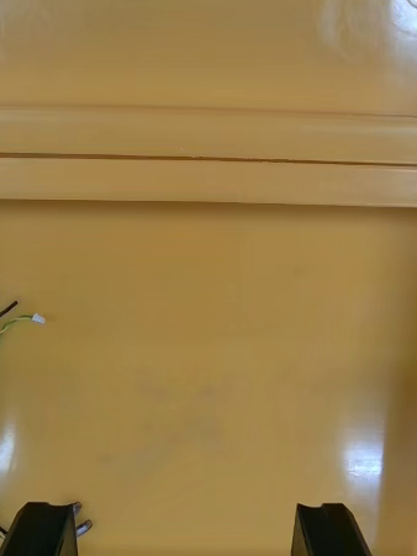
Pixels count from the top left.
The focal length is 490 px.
Is the spot at pixel (225, 165) or is the spot at pixel (389, 282) the farther one from the camera? Answer: The spot at pixel (389, 282).
Tell me the distance from the viewpoint to the spot at pixel (291, 340). Answer: 27.0cm.
I'd like the distance from the camera to the spot at pixel (299, 448). Answer: 29.0cm.
depth from camera for the spot at pixel (380, 413) Answer: 28.6cm.
